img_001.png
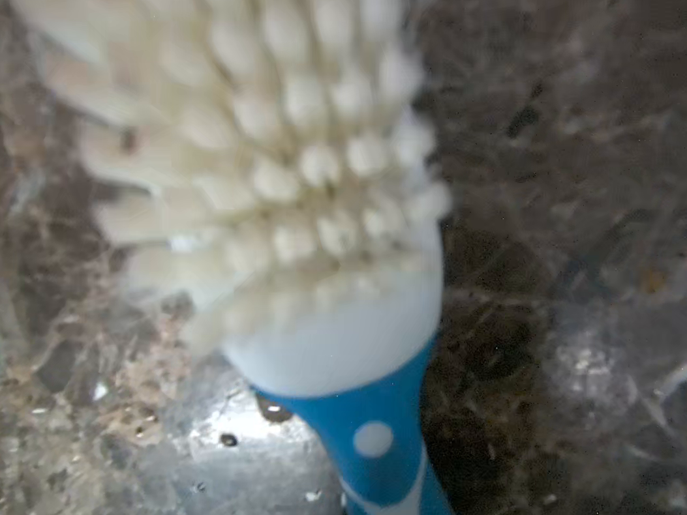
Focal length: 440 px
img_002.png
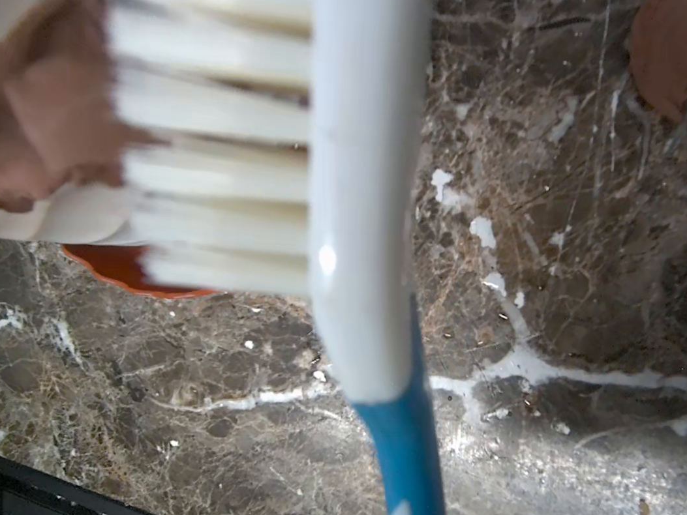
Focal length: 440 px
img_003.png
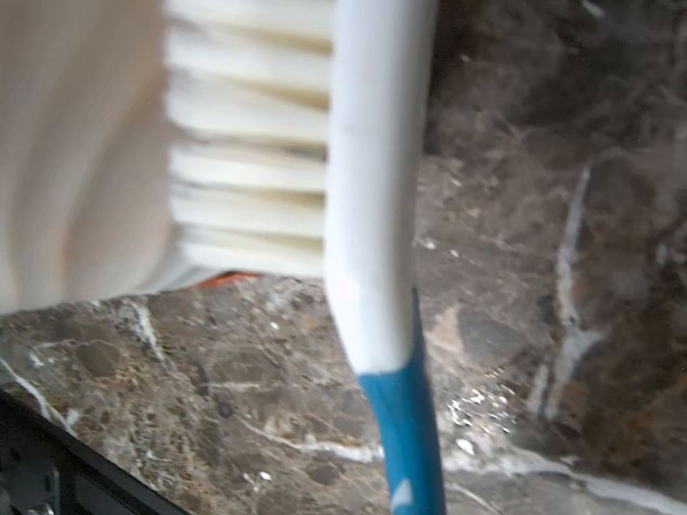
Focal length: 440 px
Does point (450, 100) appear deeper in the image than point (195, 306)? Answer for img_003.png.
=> No
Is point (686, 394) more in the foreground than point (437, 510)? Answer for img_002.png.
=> No
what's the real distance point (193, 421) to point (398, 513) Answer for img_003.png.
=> Looks like 16.6 cm.
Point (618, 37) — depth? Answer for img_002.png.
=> Roughly 14.6 cm from the viewpoint.
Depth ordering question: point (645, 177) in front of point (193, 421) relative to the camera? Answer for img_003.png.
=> Yes
